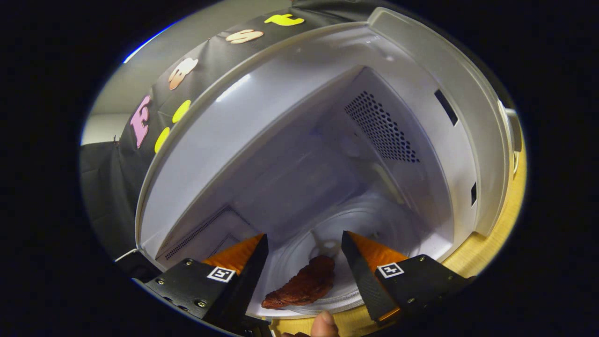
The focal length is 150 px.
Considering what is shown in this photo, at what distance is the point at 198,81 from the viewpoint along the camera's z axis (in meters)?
0.430

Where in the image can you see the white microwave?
(299, 140)
